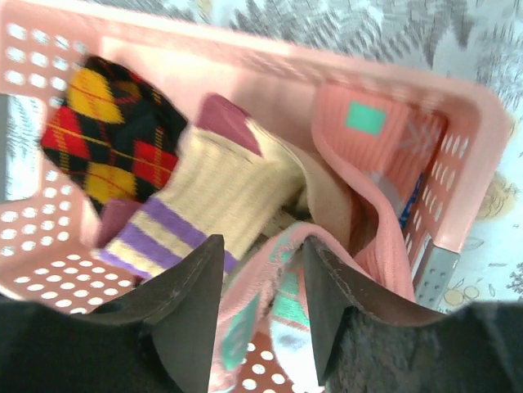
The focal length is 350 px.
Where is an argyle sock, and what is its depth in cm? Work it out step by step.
Location: (115, 124)
Endpoints: (79, 186), (150, 85)
Size in pixels = √((150 − 79)² + (186 − 85)²) = 123 px
True size ≈ 9.2 cm
Distance = focal length × true size ÷ size in pixels = 350 × 9.2 ÷ 123 = 26.2 cm
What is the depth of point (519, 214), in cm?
20.7
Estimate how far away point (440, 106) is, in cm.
16.9
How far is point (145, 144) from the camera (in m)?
0.26
